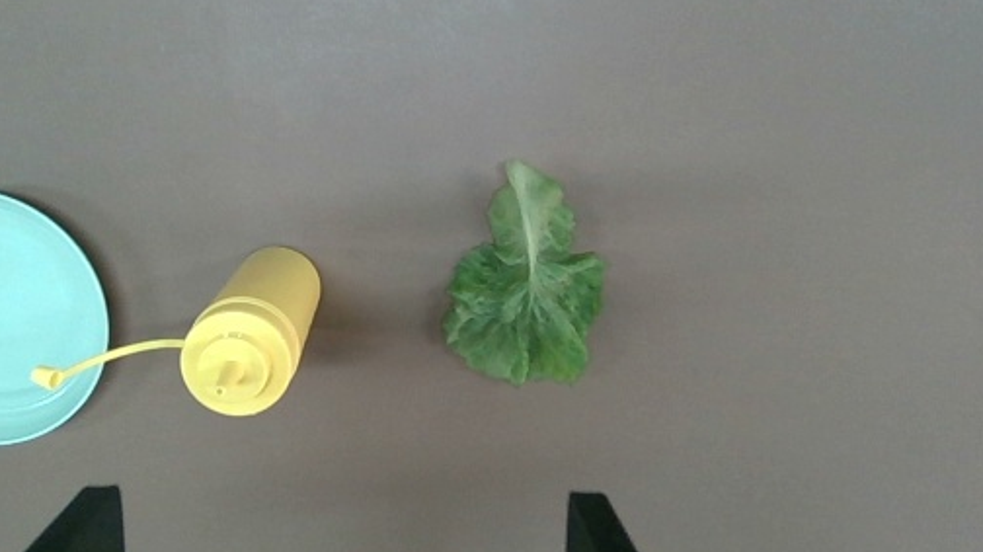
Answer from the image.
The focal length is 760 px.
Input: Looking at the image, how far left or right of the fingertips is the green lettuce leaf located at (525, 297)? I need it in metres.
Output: 0.105 metres right
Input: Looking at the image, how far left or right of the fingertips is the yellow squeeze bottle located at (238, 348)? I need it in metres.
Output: 0.074 metres left
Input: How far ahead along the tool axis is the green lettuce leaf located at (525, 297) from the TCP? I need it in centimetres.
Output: 38.8 centimetres
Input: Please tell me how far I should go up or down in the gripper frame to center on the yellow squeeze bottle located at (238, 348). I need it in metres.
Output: 0.028 metres down
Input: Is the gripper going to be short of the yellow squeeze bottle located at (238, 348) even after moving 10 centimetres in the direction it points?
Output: Yes
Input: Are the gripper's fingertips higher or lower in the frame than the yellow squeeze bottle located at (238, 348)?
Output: Lower
